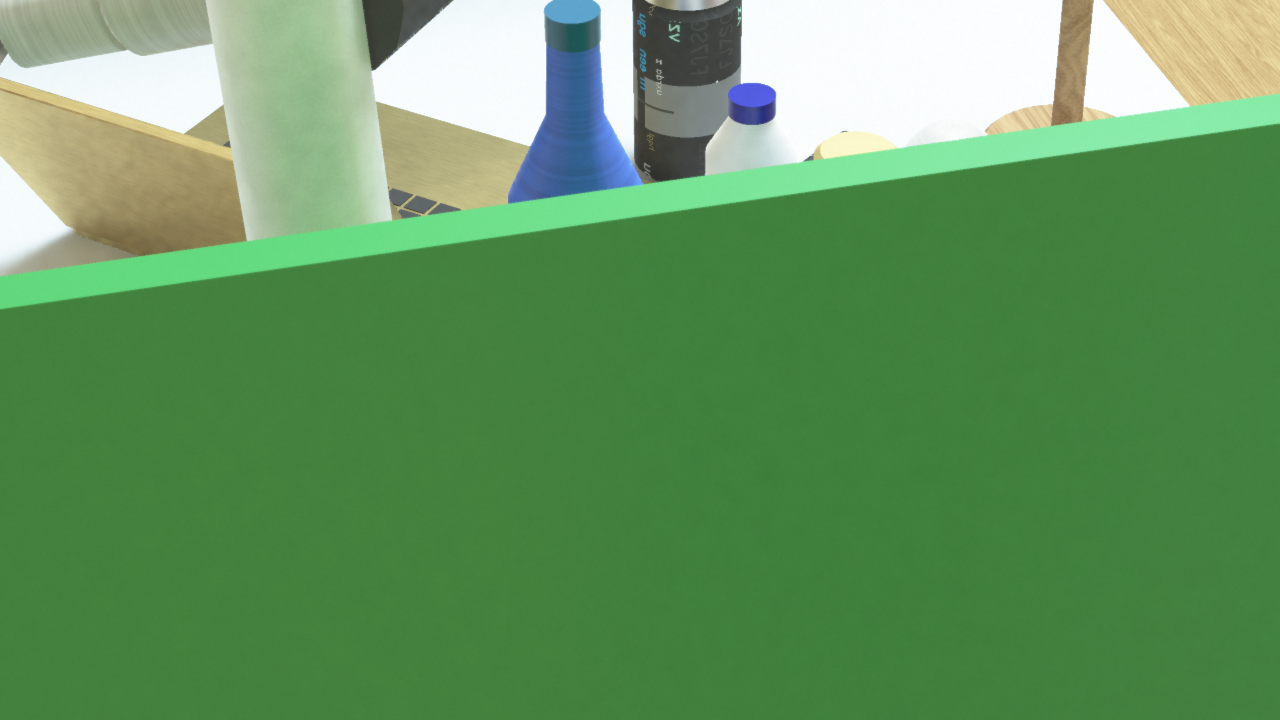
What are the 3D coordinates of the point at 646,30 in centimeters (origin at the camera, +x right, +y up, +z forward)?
(0.4, 21.5, 181.5)

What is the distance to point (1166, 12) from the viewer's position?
12.996 feet

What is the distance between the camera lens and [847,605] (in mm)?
1104

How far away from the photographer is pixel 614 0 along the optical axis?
6.871ft

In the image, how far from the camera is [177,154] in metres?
1.591

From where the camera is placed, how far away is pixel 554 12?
145.3cm

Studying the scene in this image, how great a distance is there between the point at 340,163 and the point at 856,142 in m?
0.453

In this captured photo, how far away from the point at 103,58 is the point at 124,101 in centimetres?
6.7

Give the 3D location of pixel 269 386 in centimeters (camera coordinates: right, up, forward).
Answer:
(-13.0, -0.9, 97.5)

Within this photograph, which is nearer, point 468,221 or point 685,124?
point 468,221

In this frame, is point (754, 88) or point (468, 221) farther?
point (754, 88)

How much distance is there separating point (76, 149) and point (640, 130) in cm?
39.4

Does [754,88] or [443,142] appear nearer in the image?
[754,88]

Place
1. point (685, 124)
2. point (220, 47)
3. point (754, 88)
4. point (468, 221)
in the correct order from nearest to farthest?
1. point (468, 221)
2. point (220, 47)
3. point (754, 88)
4. point (685, 124)

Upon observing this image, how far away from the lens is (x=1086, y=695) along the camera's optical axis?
1.168m

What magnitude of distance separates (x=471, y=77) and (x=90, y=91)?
27.3 centimetres

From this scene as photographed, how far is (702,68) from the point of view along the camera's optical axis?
1819 mm

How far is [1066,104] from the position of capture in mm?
1863

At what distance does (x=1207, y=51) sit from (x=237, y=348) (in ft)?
10.109

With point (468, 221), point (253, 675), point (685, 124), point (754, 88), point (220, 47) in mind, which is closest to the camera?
point (468, 221)

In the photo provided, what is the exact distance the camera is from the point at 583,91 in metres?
1.468

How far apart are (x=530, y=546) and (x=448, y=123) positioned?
915 mm

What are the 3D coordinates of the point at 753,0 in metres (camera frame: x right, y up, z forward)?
(0.086, 0.271, 2.092)
